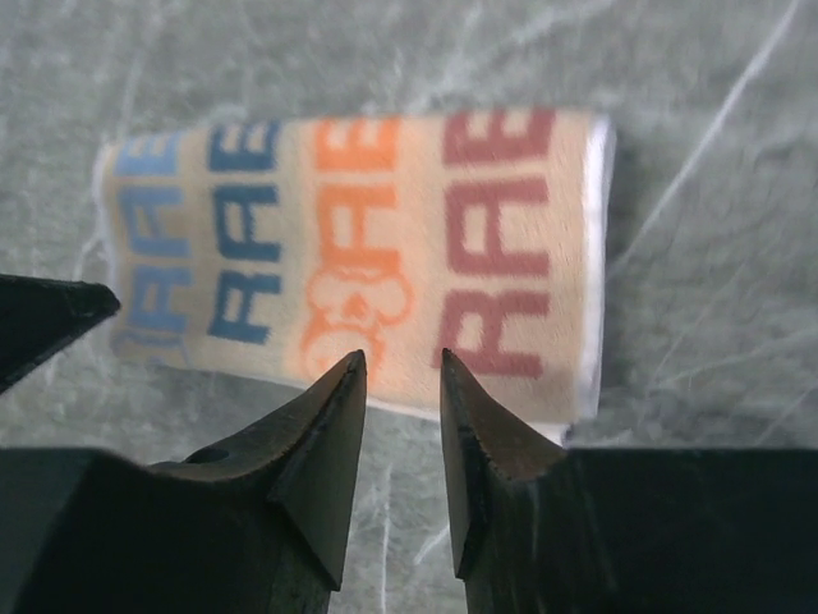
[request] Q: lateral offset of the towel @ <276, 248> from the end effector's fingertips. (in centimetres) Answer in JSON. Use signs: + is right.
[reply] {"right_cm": -6.2}
